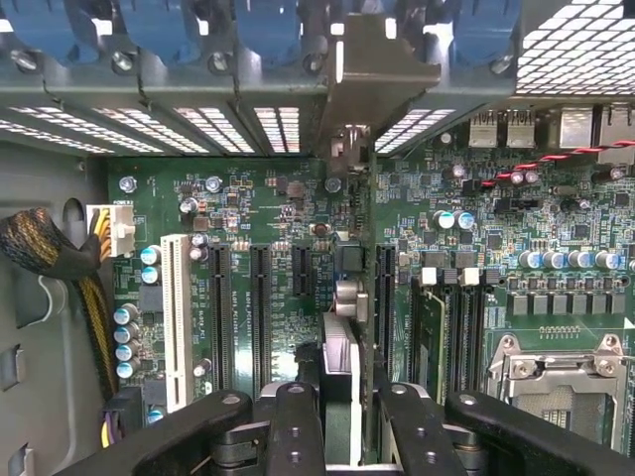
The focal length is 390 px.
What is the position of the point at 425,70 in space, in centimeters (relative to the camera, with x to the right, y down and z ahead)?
(2.2, -3.5, 8.0)

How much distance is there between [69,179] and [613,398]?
11.46 inches

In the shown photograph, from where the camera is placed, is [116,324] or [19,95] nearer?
[19,95]

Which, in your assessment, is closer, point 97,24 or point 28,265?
point 97,24

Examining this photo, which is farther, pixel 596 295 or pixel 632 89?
pixel 596 295

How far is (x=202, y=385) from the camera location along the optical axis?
0.652ft

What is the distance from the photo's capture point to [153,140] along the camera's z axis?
0.480 ft

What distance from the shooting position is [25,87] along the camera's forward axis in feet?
0.273

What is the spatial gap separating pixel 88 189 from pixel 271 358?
121 millimetres

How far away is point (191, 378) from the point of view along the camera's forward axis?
195mm

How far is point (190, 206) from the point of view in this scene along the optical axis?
7.25 inches

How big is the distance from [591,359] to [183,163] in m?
0.231

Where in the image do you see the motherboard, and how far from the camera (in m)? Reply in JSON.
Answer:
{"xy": [269, 212], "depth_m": 0.195}

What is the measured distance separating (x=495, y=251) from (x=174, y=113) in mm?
167

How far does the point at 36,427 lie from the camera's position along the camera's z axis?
15.0cm

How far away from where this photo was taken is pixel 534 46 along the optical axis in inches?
4.35

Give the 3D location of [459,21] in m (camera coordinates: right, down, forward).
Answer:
(0.027, -0.042, 0.072)

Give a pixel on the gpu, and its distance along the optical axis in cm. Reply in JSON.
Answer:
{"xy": [340, 346], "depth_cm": 12.6}

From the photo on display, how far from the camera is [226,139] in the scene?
0.144 m
